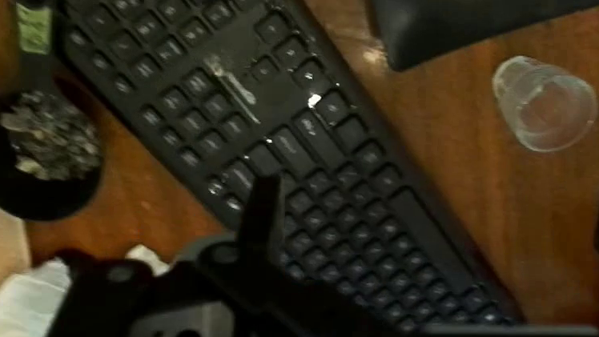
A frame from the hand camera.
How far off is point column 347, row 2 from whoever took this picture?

37.1 cm

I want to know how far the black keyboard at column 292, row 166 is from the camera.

40.5 cm

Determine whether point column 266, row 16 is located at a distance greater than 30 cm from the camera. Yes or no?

Yes

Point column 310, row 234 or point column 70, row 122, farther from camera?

Point column 310, row 234

